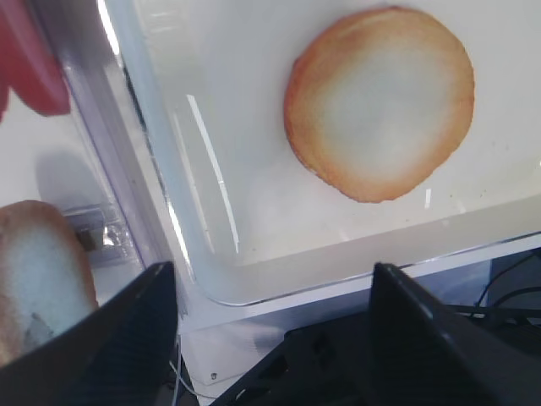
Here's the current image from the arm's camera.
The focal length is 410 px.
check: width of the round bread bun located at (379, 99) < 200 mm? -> yes
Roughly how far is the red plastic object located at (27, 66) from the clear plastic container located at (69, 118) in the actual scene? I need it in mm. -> 93 mm
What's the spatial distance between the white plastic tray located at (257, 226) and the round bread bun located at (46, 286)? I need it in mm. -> 114 mm
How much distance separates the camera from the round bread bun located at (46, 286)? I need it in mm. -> 174 mm
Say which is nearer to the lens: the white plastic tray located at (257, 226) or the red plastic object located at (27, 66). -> the red plastic object
